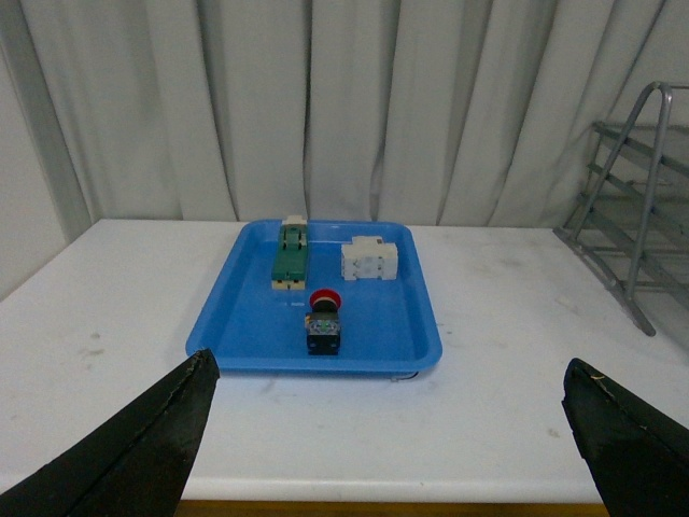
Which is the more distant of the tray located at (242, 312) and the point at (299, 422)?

tray located at (242, 312)

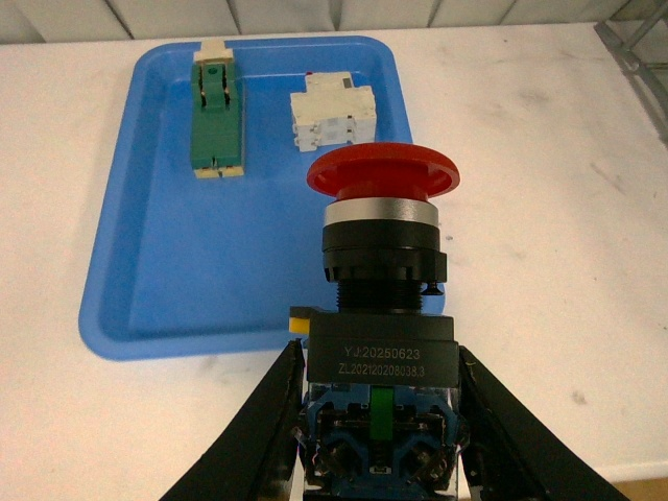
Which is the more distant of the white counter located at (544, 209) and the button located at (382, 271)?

white counter

